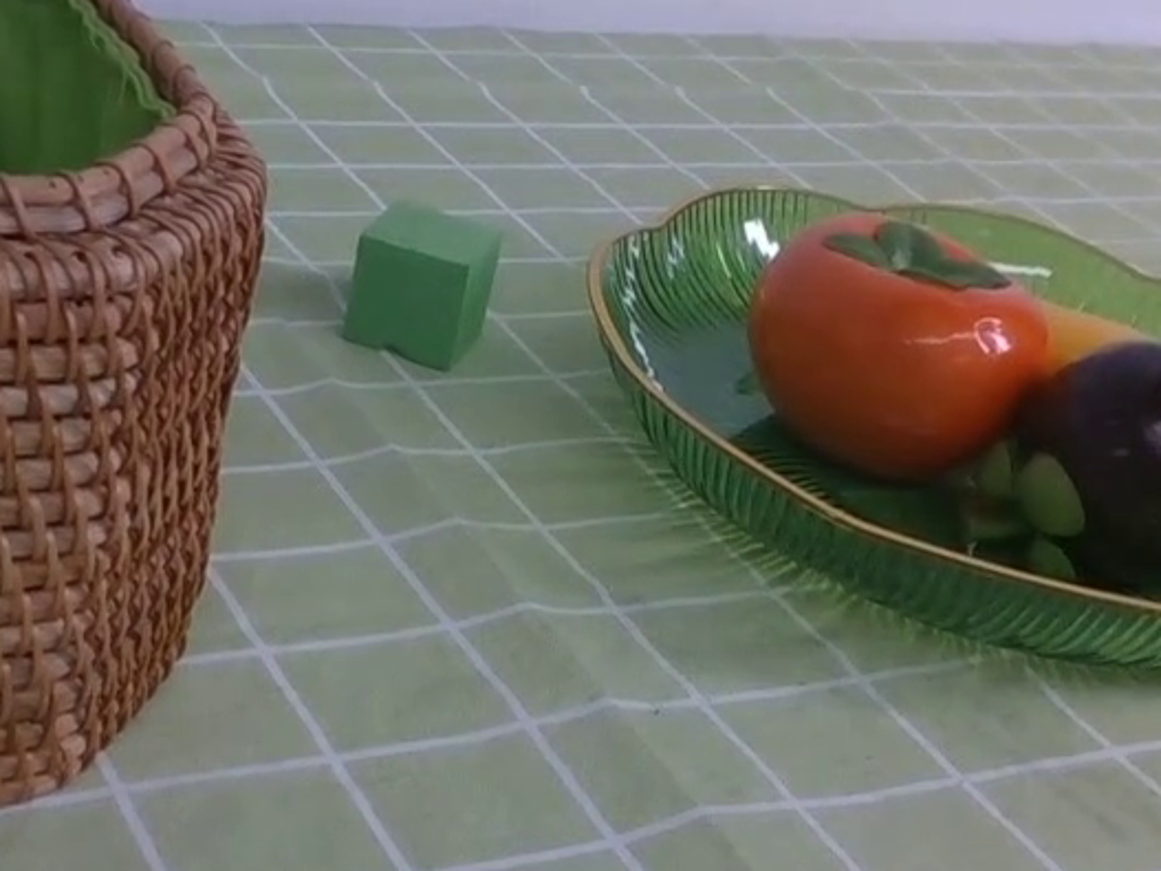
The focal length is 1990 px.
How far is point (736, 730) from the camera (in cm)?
44.5
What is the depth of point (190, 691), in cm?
42.6
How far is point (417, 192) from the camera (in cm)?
66.8
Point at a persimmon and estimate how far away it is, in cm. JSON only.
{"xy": [902, 340], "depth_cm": 52.0}
